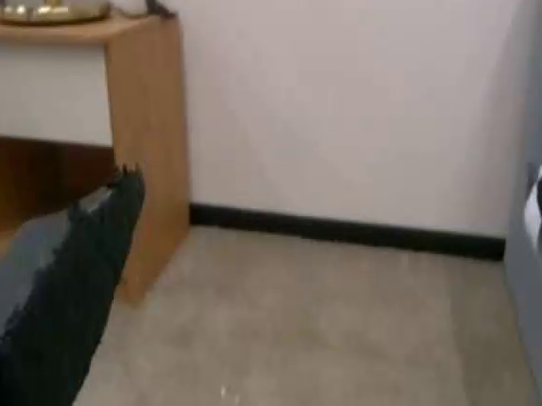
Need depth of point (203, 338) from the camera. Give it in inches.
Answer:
36.9 inches
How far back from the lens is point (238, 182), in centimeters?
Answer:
123.5 centimeters
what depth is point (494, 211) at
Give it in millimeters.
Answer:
1094 millimeters
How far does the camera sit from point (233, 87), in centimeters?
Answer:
116.8 centimeters
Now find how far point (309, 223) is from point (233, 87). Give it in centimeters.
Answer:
32.6 centimeters
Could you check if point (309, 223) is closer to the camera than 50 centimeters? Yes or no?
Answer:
no
